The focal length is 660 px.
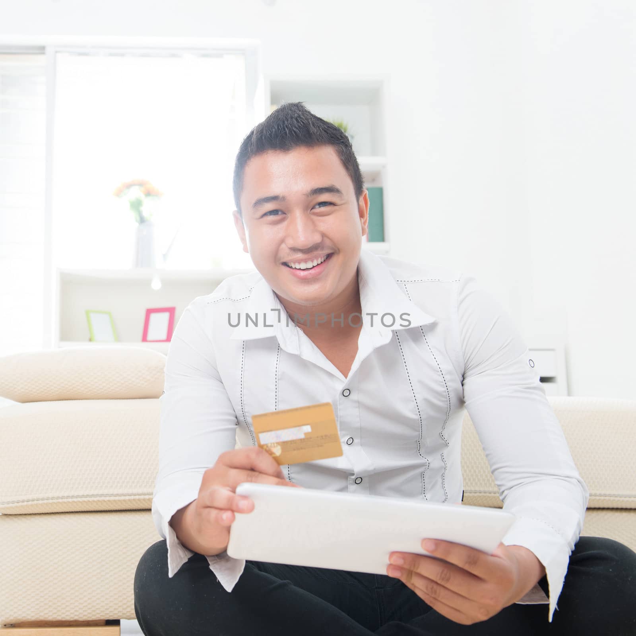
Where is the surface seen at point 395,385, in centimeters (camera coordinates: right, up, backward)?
(12, -11, -103)

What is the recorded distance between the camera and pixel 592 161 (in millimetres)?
2564

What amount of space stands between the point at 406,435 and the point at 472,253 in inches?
98.9

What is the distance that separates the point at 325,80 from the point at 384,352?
7.99 feet

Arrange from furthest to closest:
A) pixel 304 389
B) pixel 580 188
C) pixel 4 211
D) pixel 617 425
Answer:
pixel 4 211, pixel 580 188, pixel 617 425, pixel 304 389

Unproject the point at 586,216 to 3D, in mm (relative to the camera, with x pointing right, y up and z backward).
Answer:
(1078, 407, -2645)

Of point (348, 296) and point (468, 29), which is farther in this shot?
point (468, 29)

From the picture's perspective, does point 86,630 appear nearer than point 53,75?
Yes

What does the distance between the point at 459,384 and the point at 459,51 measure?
2.92 m

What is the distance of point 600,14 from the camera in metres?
2.50

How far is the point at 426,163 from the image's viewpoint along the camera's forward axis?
3418 mm

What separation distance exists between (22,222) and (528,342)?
2516 millimetres

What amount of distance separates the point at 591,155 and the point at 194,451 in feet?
7.24

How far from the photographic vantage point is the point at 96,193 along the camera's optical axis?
10.9 ft

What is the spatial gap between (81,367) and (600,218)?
6.62ft

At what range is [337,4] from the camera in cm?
339

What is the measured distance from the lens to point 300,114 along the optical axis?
1.10 metres

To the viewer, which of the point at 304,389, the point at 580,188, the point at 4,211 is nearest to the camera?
the point at 304,389

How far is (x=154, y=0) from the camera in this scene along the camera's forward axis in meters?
3.30

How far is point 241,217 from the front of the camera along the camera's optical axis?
113cm

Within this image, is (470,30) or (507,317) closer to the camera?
(507,317)

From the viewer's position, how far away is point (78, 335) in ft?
10.5

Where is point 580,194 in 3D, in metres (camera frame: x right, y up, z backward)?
(1.07, 0.50, -2.69)
